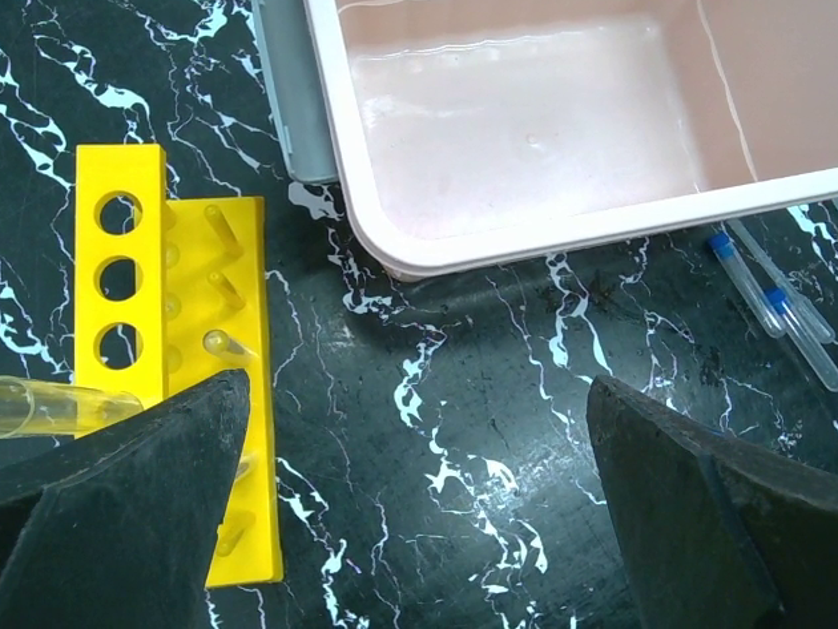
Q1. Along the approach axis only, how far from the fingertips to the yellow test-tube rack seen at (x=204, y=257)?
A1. About 16.8 cm

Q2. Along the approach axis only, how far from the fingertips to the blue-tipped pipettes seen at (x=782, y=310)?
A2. About 17.9 cm

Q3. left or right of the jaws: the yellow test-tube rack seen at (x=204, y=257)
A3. Left

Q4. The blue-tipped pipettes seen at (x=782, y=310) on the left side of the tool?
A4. Nope

